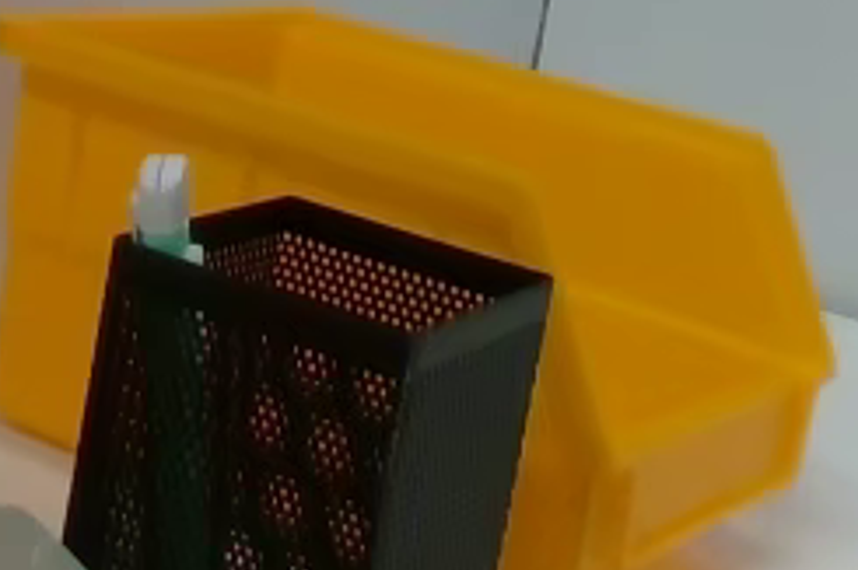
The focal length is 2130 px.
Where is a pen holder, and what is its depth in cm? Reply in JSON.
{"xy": [309, 396], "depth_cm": 42.2}
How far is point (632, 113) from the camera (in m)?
0.650
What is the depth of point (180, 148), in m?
0.578
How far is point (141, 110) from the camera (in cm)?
58.1
